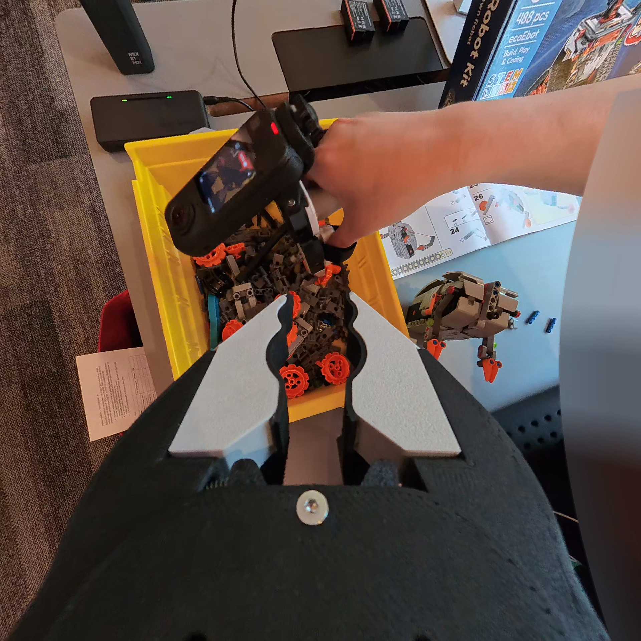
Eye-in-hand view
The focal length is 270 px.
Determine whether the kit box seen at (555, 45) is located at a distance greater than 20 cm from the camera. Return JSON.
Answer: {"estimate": true}
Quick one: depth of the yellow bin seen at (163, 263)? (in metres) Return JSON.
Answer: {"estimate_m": 0.250}
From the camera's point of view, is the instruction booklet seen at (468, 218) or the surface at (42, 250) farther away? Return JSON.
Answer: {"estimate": "surface at (42, 250)"}
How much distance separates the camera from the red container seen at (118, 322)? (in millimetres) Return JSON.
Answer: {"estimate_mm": 787}
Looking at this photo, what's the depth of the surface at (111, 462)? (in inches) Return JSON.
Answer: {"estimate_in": 2.4}
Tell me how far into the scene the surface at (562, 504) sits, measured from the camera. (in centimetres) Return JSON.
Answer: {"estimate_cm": 34.4}
